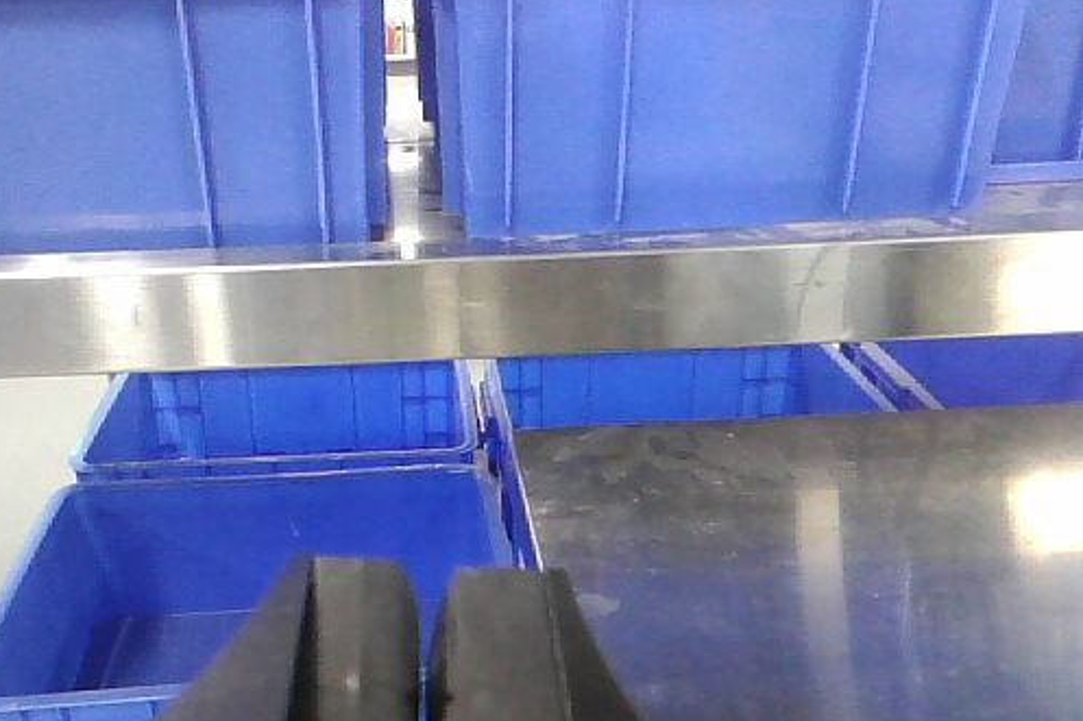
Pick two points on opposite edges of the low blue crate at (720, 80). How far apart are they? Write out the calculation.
Actual size ≈ 32.3 cm
Edge pixels: (436, 80), (1007, 80)
Apparent size = 1007 − 436 = 571 px
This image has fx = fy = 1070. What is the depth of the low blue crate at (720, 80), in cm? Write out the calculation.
Depth = focal length × actual size ÷ apparent size = 1070 × 32.3 ÷ 571 = 60.5 cm
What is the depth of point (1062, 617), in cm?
44.3
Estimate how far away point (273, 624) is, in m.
0.102
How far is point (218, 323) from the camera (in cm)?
58.6
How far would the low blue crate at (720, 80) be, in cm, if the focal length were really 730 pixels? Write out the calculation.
Depth = focal length × actual size ÷ apparent size = 730 × 32.3 ÷ 571 = 41.3 cm
